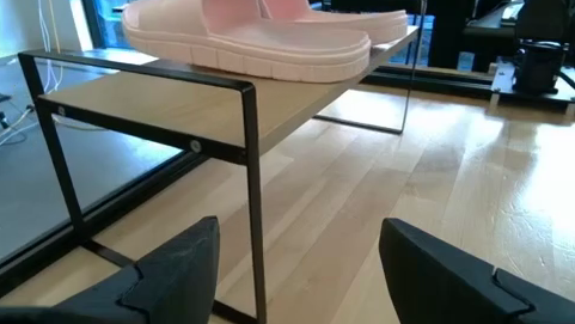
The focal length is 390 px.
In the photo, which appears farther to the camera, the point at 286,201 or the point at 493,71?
the point at 493,71

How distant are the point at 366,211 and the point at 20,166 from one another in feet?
8.199

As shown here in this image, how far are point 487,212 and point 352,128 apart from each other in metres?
0.233

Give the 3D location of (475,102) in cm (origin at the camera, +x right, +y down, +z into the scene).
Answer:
(30.9, -9.8, 65.4)

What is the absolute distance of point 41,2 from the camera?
12.747 ft

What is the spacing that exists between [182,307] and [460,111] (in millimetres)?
630

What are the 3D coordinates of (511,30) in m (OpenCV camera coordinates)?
(0.484, -0.285, 0.864)

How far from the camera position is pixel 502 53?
0.889 metres

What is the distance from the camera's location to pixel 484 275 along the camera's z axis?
7.3 centimetres

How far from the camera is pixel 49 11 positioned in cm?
395.8

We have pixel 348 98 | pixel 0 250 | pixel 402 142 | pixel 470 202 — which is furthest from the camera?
pixel 0 250

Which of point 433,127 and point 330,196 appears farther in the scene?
point 433,127

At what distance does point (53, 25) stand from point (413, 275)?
4926 mm

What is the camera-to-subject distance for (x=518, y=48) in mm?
651

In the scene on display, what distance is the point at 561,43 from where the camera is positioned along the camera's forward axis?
1.998ft

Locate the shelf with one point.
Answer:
(157, 107)

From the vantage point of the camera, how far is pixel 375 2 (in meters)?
1.006

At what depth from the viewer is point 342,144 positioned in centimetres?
53.0
